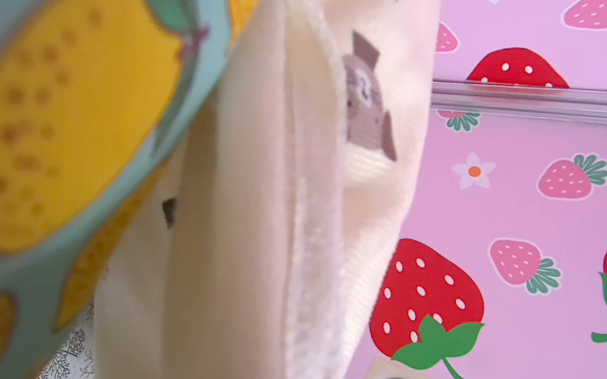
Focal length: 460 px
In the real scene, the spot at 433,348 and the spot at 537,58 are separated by forty-two centimetres, point to point.
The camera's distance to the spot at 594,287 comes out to sixty-five centimetres.
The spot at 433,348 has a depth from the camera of sixty-seven centimetres.
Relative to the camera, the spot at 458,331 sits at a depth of sixty-seven centimetres.
